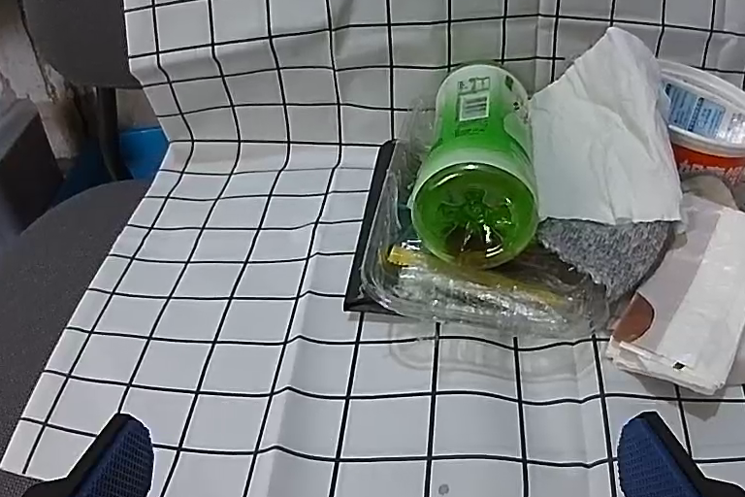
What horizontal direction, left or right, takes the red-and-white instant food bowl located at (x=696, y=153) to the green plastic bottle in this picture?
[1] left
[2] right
[1]
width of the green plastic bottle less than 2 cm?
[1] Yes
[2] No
[2]
